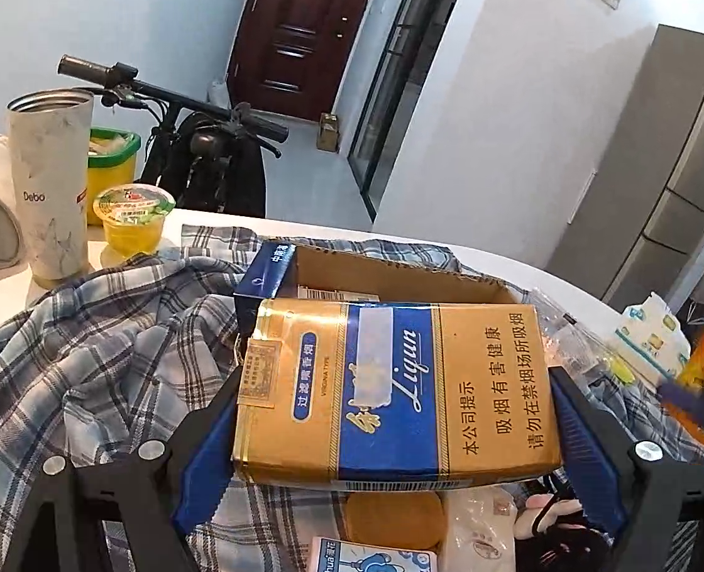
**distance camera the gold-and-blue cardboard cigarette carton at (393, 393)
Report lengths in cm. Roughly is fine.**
approximately 10 cm

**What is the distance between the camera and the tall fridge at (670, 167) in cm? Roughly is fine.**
approximately 119 cm

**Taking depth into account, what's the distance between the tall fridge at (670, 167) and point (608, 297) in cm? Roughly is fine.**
approximately 69 cm

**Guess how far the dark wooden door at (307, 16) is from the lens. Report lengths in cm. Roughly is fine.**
approximately 317 cm

